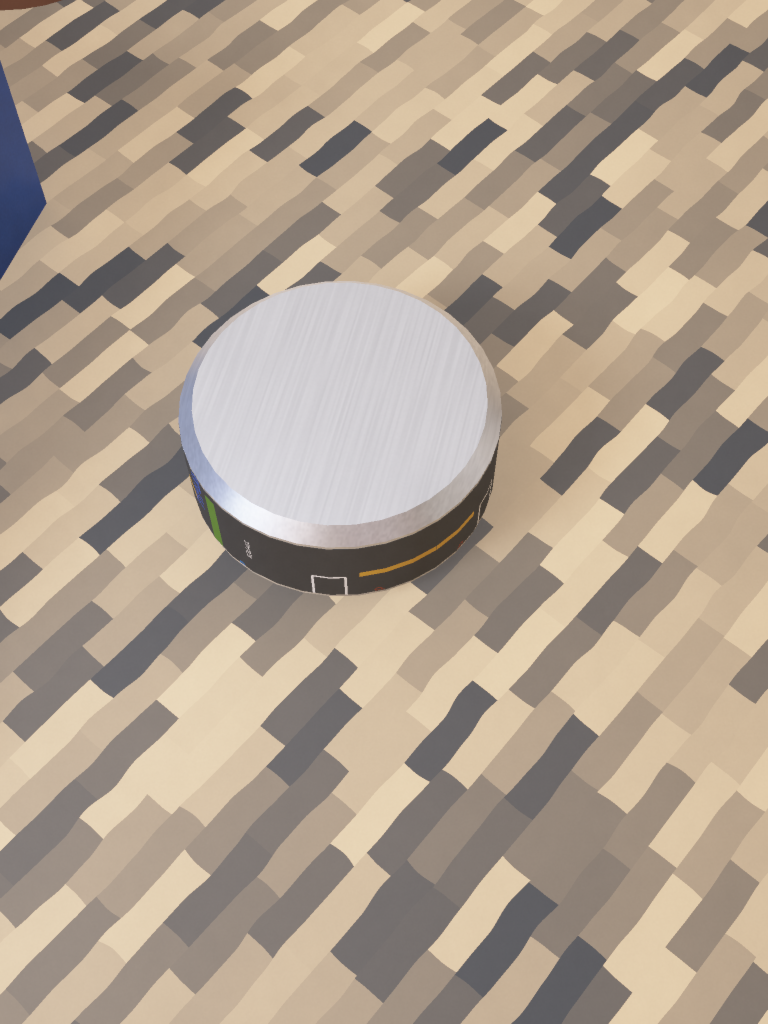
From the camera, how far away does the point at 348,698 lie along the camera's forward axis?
0.328m

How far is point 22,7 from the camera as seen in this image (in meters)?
0.461

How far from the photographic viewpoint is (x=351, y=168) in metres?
0.421

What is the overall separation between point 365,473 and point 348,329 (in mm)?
46

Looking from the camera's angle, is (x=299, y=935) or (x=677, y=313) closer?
(x=299, y=935)

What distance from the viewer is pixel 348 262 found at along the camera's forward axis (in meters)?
0.401

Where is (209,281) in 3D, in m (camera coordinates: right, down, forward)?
(-0.054, -0.072, 0.397)

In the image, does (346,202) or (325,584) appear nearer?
(325,584)

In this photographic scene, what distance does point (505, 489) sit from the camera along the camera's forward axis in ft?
1.178

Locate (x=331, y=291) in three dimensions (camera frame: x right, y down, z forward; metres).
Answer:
(-0.014, -0.060, 0.350)

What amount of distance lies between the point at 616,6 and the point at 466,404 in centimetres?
21.2

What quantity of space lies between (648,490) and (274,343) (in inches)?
4.41

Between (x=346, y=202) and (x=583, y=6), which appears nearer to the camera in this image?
(x=346, y=202)

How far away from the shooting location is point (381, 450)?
1.063 feet

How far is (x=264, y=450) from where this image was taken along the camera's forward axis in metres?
0.324

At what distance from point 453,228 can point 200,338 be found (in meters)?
0.089

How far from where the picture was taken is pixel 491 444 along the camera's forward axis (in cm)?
32.8
